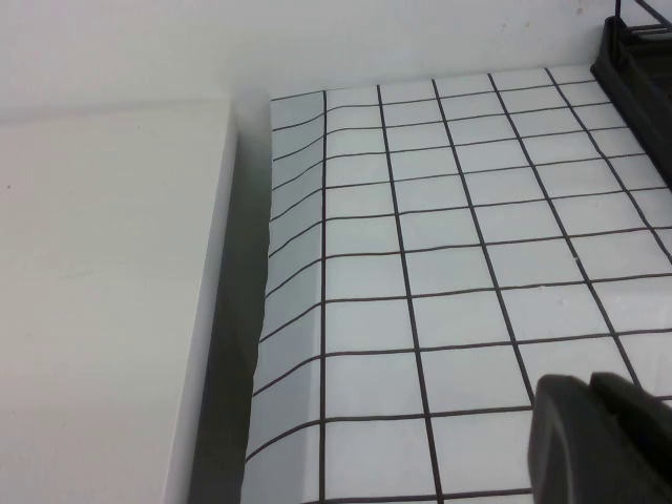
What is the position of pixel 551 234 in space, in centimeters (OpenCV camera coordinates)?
(11.7, -1.3, 35.3)

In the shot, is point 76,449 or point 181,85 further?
point 181,85

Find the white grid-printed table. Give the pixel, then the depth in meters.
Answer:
(450, 263), 0.341 meters

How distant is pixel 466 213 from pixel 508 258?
0.045 meters

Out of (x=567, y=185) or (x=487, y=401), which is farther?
(x=567, y=185)

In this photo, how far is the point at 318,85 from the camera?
51.1 cm

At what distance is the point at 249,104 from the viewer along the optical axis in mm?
519

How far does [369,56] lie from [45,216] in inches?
10.31

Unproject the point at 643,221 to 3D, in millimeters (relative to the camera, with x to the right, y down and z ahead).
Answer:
(168, -20, 355)

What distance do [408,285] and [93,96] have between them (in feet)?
1.067

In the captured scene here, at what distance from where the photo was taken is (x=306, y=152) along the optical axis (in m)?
0.451

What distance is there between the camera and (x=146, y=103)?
51.7 cm

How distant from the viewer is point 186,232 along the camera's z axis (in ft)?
1.266

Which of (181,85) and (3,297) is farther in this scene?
(181,85)

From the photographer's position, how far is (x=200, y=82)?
19.91 inches

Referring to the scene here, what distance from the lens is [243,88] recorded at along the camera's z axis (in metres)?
0.510

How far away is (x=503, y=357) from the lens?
0.290 meters

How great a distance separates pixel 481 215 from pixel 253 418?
0.176 metres
